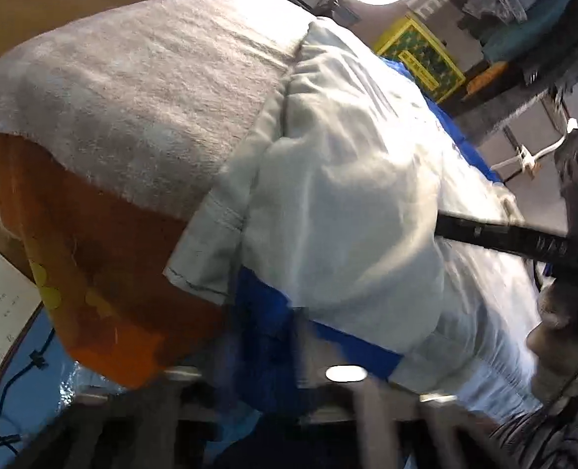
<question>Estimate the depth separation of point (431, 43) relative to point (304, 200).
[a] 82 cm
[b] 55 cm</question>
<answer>a</answer>
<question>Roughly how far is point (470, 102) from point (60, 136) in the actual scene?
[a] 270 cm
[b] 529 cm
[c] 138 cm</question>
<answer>c</answer>
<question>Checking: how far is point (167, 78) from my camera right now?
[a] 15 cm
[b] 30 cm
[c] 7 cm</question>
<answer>a</answer>
